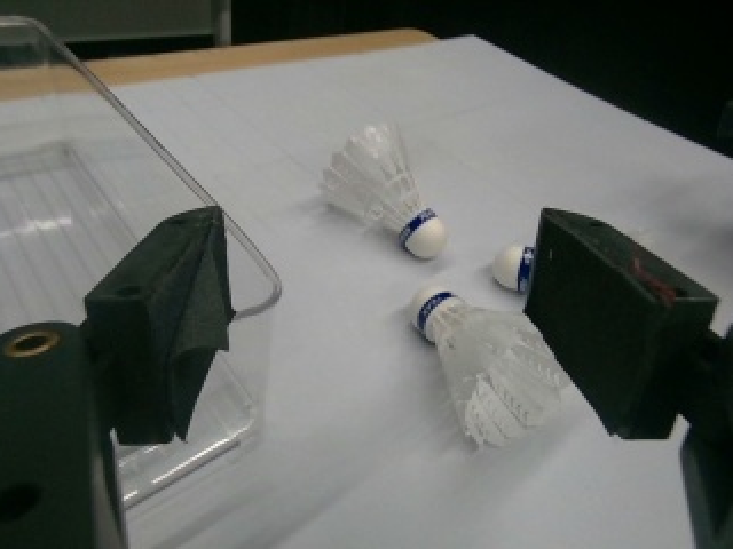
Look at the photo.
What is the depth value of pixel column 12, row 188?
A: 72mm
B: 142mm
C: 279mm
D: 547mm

C: 279mm

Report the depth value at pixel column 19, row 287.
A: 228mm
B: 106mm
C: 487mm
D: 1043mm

A: 228mm

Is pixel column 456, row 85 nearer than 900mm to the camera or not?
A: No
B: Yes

B: Yes

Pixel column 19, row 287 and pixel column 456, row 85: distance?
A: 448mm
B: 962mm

A: 448mm

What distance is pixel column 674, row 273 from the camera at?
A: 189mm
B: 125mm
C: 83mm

C: 83mm

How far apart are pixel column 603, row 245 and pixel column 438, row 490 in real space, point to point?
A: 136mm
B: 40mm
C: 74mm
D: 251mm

A: 136mm

